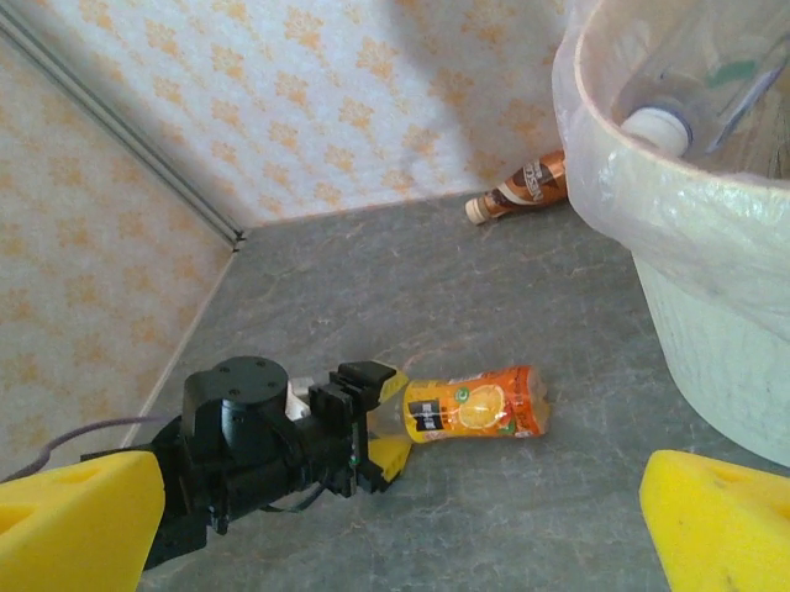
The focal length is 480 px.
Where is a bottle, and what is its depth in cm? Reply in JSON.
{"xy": [722, 56], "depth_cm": 31.1}
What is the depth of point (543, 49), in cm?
50.5
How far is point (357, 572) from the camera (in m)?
0.452
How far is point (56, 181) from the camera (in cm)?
74.2
